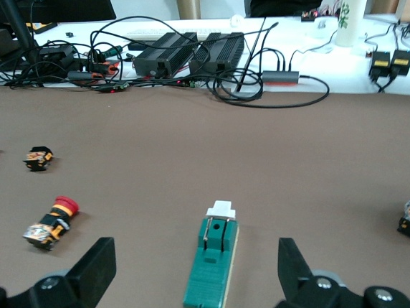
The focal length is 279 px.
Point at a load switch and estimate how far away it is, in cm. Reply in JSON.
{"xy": [212, 269], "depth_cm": 32.7}
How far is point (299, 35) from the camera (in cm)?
102.1
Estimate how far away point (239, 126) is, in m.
0.600
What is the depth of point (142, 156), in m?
0.551
